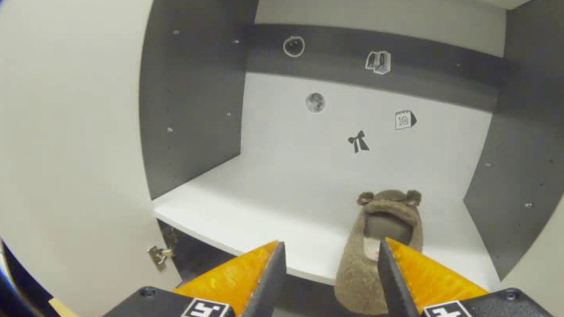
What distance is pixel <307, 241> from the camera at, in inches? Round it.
12in.

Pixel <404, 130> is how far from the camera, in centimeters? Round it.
41cm.

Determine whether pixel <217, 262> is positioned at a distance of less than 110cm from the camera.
Yes.

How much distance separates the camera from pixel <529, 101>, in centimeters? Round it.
20cm.

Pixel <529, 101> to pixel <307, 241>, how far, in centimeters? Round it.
36cm.

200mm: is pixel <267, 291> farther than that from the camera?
No.

